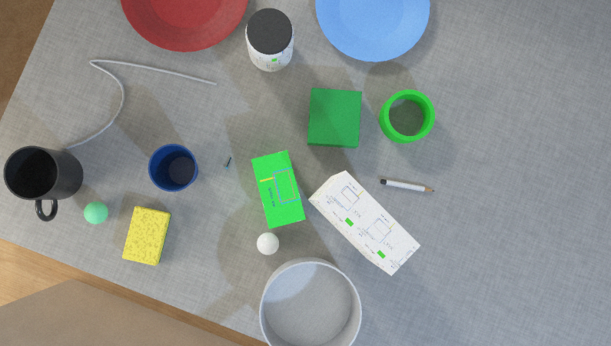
What distance separates the ball located at (x=267, y=243) from the camera?
a) 149.0 cm
b) 243.1 cm
c) 91.3 cm
d) 396.6 cm
c

What distance separates the cup located at (x=173, y=168) from the camera?
a) 269.7 cm
b) 134.2 cm
c) 190.3 cm
d) 94.7 cm
d

What distance separates the box located at (x=278, y=189) from the camera?
a) 89.2 cm
b) 368.7 cm
c) 143.2 cm
d) 229.7 cm
a

What distance separates the point at (x=78, y=180) from the camera?
a) 47.0 cm
b) 92.2 cm
c) 181.1 cm
b

What distance separates the point at (x=196, y=85) from the camera?
a) 96.0 cm
b) 192.2 cm
a

